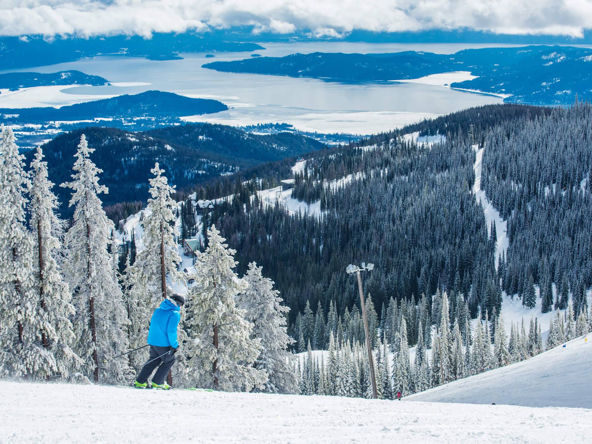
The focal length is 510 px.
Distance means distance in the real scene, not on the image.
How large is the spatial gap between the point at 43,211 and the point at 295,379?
20048 mm

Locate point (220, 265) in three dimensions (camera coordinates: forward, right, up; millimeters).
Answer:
(26908, -3981, -2327)

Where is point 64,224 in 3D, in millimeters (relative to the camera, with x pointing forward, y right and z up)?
(25517, -11522, -116)

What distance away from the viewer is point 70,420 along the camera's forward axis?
37.1ft

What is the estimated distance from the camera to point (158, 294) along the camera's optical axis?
2629 centimetres

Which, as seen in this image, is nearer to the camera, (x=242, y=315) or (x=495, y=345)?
(x=242, y=315)

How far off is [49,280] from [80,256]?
2201 mm

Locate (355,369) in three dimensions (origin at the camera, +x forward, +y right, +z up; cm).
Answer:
(6194, 733, -1810)

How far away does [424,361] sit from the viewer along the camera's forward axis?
69.4m

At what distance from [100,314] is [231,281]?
692 centimetres

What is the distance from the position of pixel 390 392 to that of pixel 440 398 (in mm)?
39804

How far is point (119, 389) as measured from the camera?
50.5 feet

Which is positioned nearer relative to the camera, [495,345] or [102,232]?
[102,232]

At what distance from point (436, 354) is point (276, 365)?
4216 cm

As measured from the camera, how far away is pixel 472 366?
69.3 meters

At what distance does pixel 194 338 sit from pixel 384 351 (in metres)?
43.3

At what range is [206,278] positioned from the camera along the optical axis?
89.1 feet

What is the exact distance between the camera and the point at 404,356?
218ft

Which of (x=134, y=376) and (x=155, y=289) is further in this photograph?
(x=134, y=376)

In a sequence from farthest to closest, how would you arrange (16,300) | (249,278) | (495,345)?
(495,345)
(249,278)
(16,300)

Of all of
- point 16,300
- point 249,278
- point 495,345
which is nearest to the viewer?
point 16,300

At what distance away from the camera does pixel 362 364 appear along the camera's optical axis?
65.2 m

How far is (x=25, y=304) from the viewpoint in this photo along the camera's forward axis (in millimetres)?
23240
